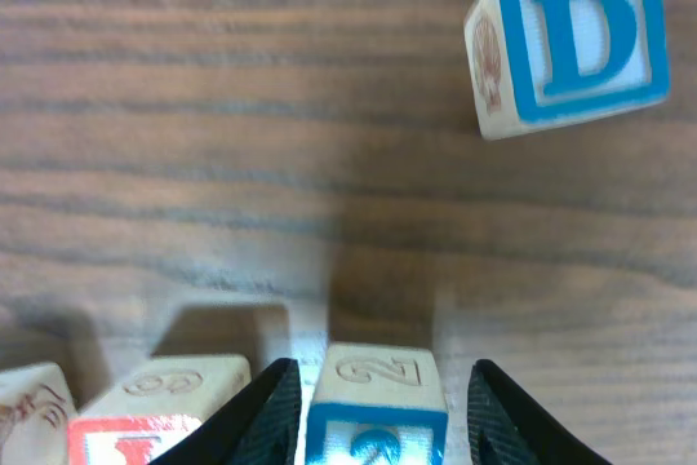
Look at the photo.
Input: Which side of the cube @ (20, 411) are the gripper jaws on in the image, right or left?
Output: Right
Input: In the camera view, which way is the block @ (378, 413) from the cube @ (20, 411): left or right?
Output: Right
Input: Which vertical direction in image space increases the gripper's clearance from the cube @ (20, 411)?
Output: Up
